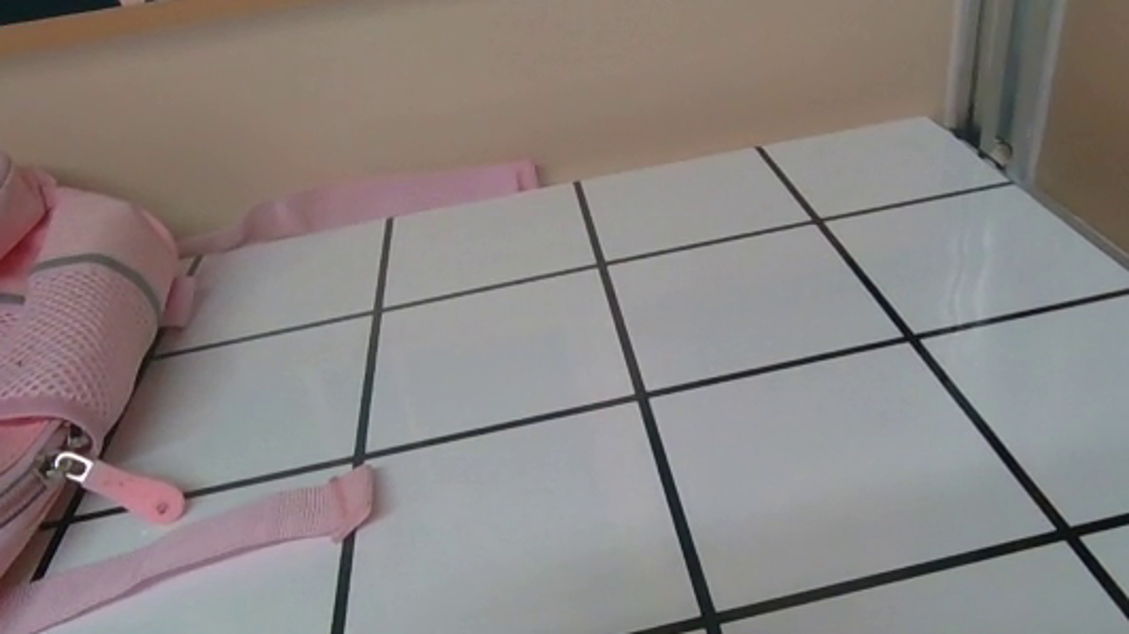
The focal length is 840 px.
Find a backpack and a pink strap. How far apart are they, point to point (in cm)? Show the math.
Backpack: pixel (79, 270), depth: about 32.8 cm
Pink strap: pixel (353, 202), depth: about 45.2 cm
Offset across the image: about 8.7 cm
Depth offset = 45.2 - 32.8 = 12.4 cm
Total distance = sqrt(offset across the image^2 + depth offset^2) = sqrt(8.7^2 + 12.4^2) = 15.1 cm
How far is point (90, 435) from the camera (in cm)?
28.3
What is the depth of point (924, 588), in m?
0.220
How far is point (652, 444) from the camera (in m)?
0.278
